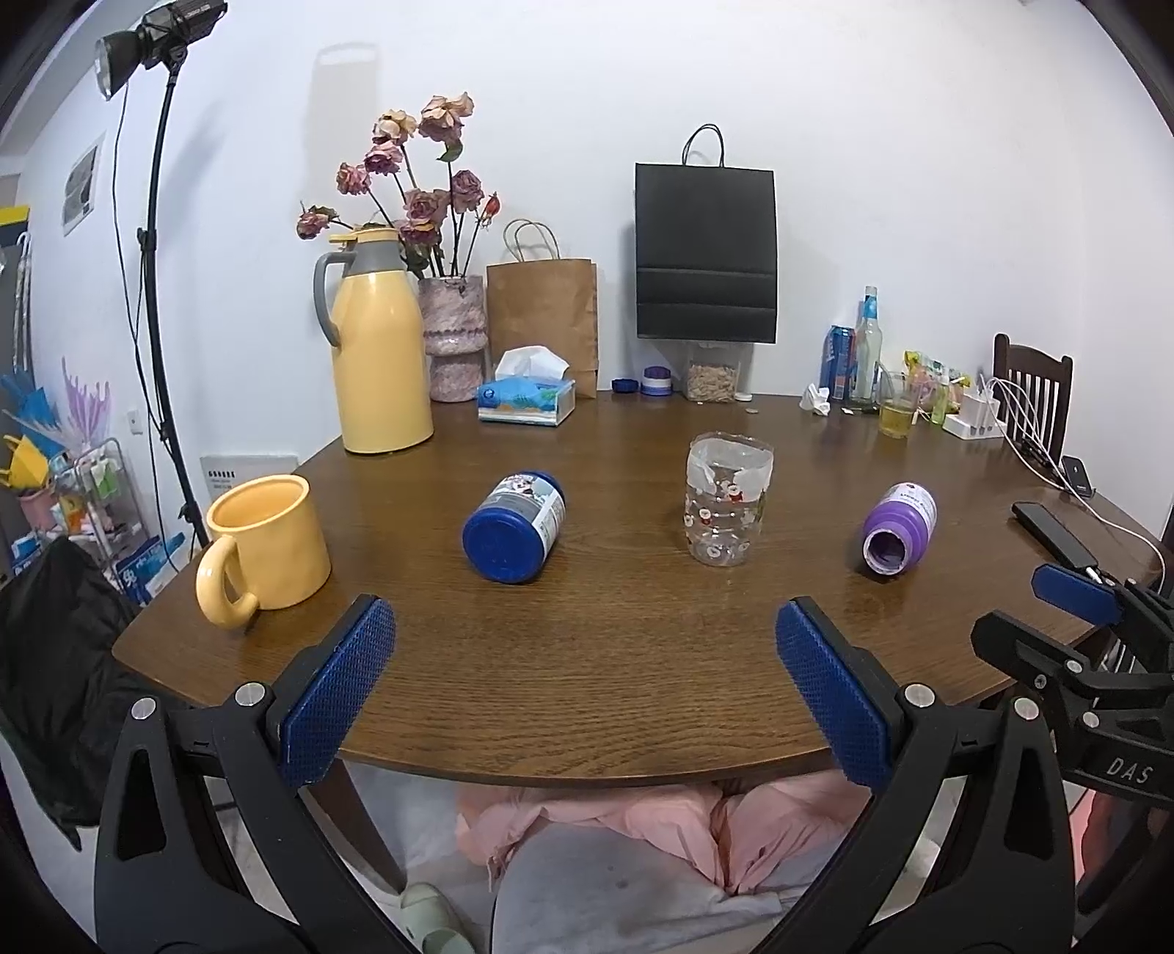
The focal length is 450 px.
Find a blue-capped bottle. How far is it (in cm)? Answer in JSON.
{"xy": [513, 525], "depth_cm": 30.6}
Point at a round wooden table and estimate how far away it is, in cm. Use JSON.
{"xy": [587, 696], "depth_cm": 23.3}
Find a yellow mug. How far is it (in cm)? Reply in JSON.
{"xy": [265, 543], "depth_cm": 26.1}
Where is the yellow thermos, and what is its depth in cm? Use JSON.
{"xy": [378, 344], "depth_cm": 52.6}
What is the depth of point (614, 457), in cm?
56.3
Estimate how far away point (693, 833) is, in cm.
26.0
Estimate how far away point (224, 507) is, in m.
0.285
